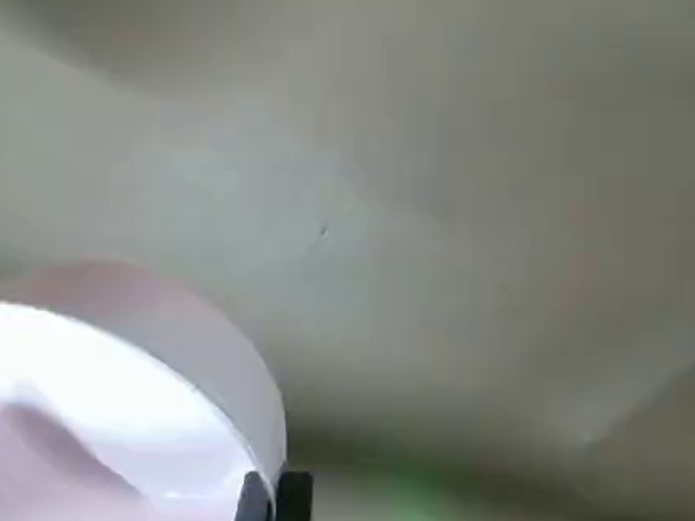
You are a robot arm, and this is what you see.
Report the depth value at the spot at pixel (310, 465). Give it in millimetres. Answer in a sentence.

The spot at pixel (310, 465) appears at a camera distance of 483 millimetres.

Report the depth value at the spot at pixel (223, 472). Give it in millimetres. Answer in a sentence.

The spot at pixel (223, 472) appears at a camera distance of 195 millimetres.

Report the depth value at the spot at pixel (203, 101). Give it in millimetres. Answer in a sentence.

The spot at pixel (203, 101) appears at a camera distance of 284 millimetres.

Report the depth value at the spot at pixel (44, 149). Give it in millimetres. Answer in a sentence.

The spot at pixel (44, 149) appears at a camera distance of 285 millimetres.

